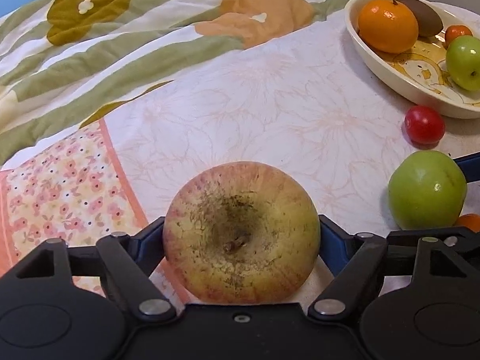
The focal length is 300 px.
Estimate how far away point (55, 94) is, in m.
0.527
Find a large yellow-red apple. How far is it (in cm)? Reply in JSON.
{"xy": [241, 229], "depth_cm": 11.9}
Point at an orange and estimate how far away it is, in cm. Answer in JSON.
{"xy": [387, 26], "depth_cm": 23.2}
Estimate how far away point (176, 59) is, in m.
0.541
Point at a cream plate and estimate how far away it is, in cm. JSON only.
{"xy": [416, 73], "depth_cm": 24.6}
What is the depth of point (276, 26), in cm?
59.9
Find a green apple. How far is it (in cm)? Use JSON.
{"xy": [427, 186], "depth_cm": 13.9}
